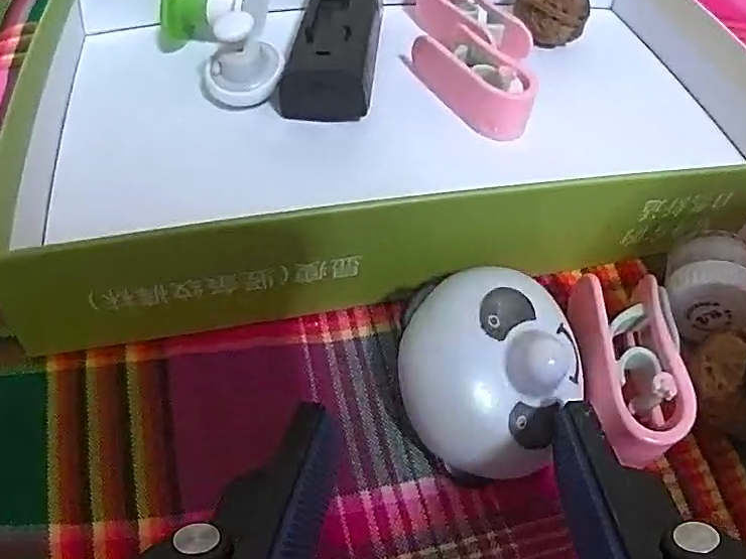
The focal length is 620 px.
Question: I need to know whether the white round gadget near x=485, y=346 is too wide for fingers that open to 0.02 metres. Is it? Answer yes or no.
Answer: yes

Question: In terms of the image's left and right, which way does the pink clip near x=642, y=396 go to reach the white round gadget?
Answer: left

